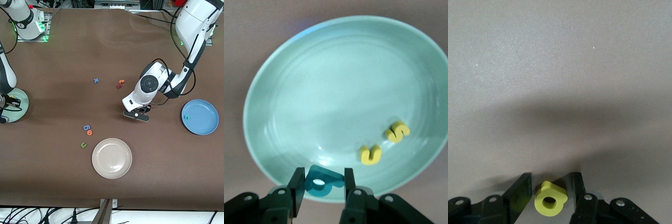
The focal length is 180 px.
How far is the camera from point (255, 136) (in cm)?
16.6

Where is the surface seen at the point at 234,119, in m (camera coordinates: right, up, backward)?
(-0.099, -0.007, -0.175)

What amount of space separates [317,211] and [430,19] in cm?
26.8

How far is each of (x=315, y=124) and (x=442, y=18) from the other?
0.151m

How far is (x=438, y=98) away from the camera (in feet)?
0.583

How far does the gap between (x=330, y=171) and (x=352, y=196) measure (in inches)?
1.47

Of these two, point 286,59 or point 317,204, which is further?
point 317,204

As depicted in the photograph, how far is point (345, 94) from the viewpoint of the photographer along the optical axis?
175mm

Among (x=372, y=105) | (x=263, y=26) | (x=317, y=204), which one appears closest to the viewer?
(x=263, y=26)

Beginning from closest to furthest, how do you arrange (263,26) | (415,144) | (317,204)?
1. (263,26)
2. (415,144)
3. (317,204)

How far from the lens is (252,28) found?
0.462 feet

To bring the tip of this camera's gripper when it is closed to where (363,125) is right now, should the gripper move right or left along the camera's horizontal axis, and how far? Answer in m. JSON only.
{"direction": "right", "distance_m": 0.040}

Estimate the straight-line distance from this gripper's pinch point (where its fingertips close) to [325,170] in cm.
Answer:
2.2

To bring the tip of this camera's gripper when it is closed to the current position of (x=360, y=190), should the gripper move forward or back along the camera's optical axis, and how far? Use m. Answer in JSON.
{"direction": "back", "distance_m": 0.047}

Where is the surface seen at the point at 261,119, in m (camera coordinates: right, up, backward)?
(-0.068, -0.007, -0.164)

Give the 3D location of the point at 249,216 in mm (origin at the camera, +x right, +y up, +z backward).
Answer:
(-49, -60, -102)

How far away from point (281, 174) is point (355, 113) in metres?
0.102

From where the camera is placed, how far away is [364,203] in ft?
0.351

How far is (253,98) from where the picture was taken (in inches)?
5.81

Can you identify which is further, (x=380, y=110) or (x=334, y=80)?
(x=380, y=110)

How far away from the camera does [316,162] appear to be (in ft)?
0.682

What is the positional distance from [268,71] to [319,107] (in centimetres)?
5.9

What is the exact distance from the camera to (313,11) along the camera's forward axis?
0.462ft

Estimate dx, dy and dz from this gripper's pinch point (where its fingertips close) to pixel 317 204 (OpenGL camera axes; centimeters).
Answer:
(-1.5, -6.9, -8.7)

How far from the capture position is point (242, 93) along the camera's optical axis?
16.5 centimetres

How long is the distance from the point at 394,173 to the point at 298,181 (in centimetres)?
13.2

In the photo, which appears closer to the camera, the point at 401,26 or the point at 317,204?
the point at 401,26
